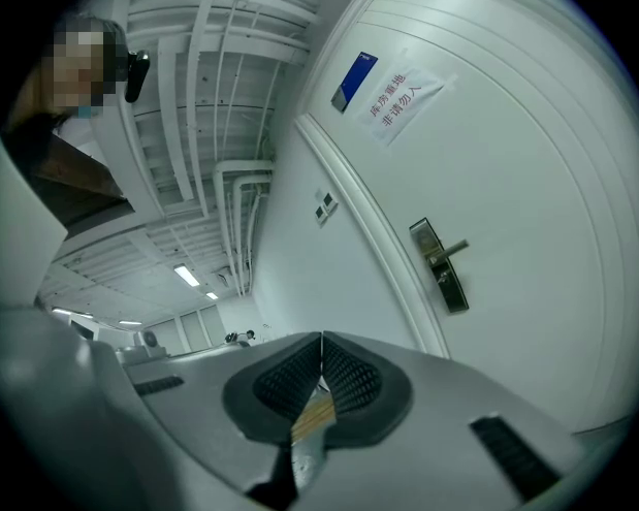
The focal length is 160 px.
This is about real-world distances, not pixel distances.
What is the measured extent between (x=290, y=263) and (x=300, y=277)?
20.9 cm

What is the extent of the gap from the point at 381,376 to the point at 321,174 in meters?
0.907

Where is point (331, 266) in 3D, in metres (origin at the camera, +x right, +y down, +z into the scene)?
(0.077, 0.071, 0.960)

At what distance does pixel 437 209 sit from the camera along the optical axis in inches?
16.02

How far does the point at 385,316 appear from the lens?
2.254 ft

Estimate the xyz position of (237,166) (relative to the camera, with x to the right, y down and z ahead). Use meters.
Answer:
(-0.678, -0.736, 1.112)

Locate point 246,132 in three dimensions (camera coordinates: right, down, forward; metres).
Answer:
(-0.693, -1.153, 1.169)

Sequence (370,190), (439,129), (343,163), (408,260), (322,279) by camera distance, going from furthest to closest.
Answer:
1. (322,279)
2. (343,163)
3. (370,190)
4. (408,260)
5. (439,129)

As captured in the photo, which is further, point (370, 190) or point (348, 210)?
point (348, 210)

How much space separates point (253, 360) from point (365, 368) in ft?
0.171

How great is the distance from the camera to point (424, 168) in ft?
1.306

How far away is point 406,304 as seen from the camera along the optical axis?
1.836ft

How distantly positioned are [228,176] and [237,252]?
4.877 ft

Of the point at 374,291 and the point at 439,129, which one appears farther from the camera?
the point at 374,291

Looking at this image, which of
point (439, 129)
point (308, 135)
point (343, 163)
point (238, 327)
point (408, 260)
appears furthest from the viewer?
point (238, 327)

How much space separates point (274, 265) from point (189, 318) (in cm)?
455.1

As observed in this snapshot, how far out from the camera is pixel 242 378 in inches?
1.87

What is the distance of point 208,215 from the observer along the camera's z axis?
1.473 m

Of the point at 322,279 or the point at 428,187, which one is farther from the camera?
the point at 322,279

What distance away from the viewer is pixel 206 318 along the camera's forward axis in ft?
13.627

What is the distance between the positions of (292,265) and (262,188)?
86.5 centimetres

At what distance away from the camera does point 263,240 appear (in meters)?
2.153

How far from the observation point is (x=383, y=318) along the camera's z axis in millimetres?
703
